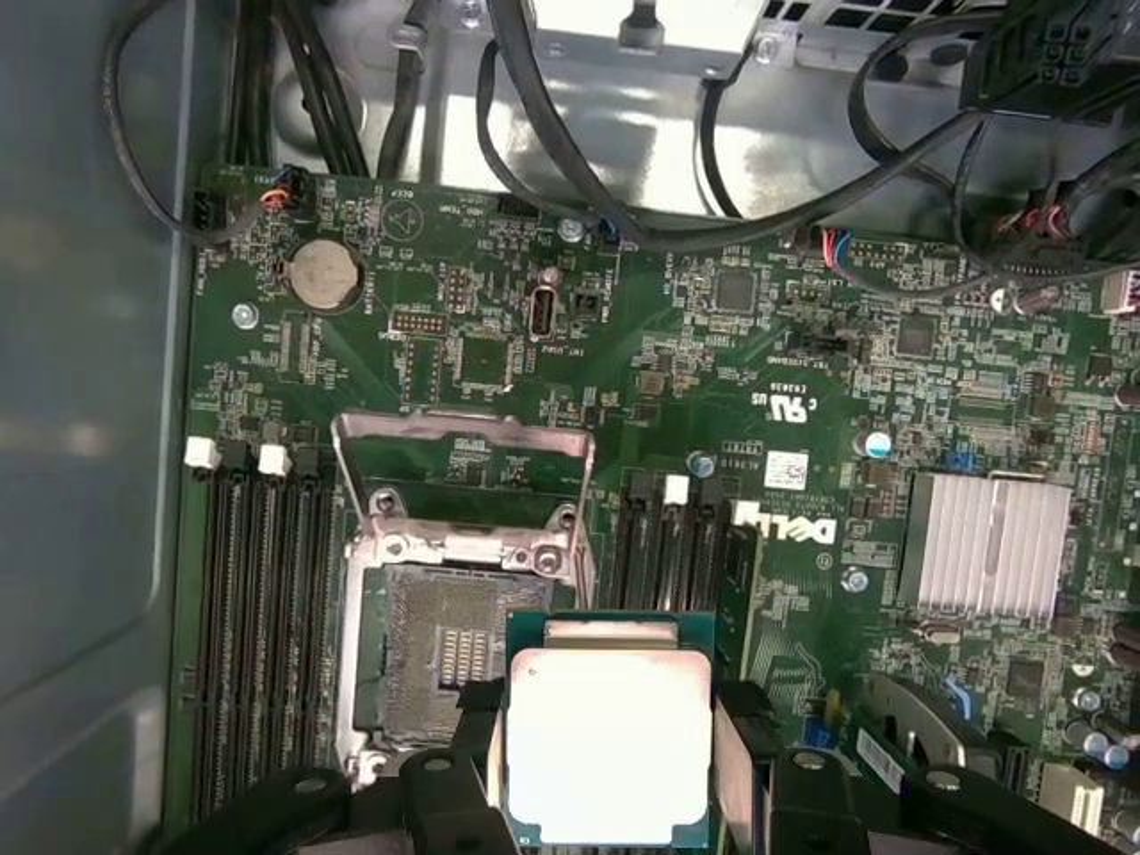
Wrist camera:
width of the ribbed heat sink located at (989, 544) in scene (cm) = 5
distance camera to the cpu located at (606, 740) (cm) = 14
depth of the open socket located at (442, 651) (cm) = 22
